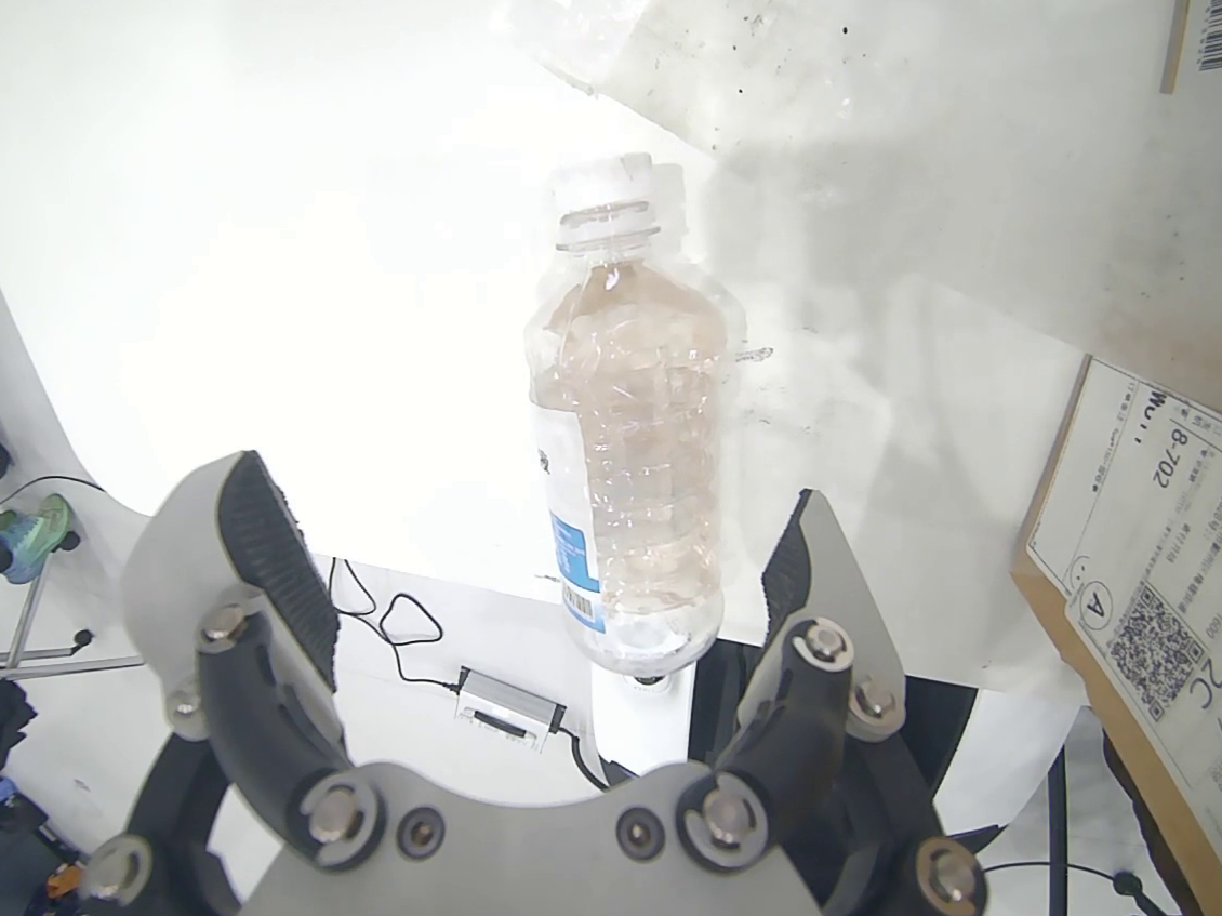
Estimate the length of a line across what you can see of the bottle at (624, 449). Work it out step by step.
Real span ≈ 18.8 cm
Edge pixels: (618, 672), (633, 154)
Span in the image = sqrt((633 - 618)^2 + (672 - 154)^2) = 518 px
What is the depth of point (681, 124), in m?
0.164
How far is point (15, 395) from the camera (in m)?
1.407
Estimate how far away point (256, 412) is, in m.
0.281
